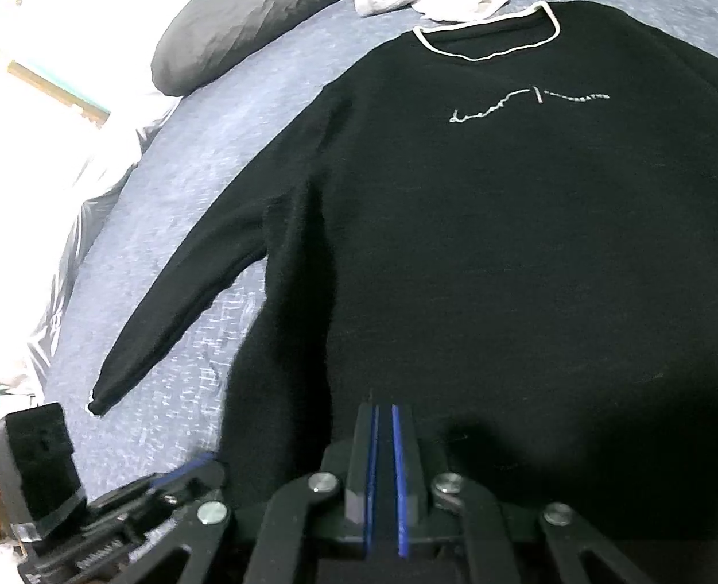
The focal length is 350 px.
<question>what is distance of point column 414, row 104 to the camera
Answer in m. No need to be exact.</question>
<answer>approximately 0.27m</answer>
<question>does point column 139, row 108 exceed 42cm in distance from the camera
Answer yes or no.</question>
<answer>yes</answer>
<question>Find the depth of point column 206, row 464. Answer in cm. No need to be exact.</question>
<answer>approximately 19cm</answer>
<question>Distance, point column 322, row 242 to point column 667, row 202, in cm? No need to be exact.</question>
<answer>approximately 22cm</answer>
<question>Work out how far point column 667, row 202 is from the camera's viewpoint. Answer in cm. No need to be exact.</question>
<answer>approximately 13cm</answer>
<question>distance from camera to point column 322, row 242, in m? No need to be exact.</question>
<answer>approximately 0.25m</answer>
